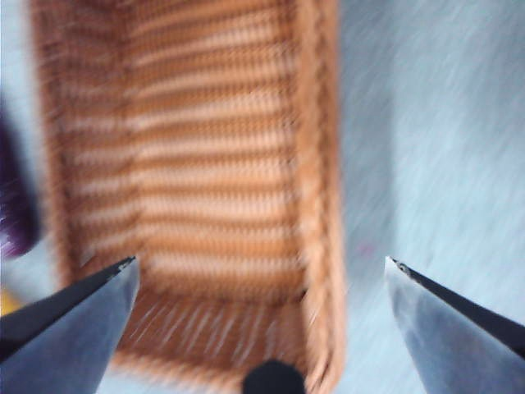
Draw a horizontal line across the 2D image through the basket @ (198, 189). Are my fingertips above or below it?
below
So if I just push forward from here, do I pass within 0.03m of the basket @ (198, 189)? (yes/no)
no
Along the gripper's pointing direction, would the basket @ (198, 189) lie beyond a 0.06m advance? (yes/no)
yes
